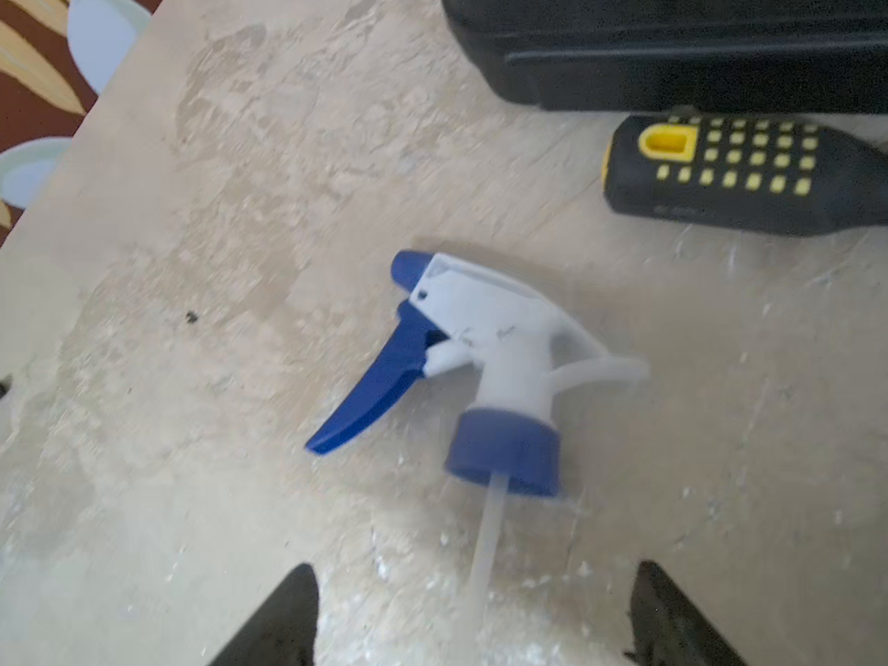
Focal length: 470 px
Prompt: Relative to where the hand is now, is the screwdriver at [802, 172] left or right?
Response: right

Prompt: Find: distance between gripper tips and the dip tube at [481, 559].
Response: around 4.8cm

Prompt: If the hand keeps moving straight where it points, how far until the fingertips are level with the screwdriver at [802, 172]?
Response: around 6.0cm

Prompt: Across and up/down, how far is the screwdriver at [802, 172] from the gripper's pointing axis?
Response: right 8.3cm / up 6.7cm

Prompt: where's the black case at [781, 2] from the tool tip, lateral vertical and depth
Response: right 7.1cm / up 10.2cm / forward 6.7cm

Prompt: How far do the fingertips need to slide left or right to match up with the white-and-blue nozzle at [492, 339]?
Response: right 0.6cm

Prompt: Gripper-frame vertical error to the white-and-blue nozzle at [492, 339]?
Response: up 2.0cm

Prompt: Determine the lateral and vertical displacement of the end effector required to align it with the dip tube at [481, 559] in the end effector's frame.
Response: right 0.3cm / down 3.4cm

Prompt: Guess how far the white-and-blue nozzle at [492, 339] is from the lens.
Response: around 14.2cm

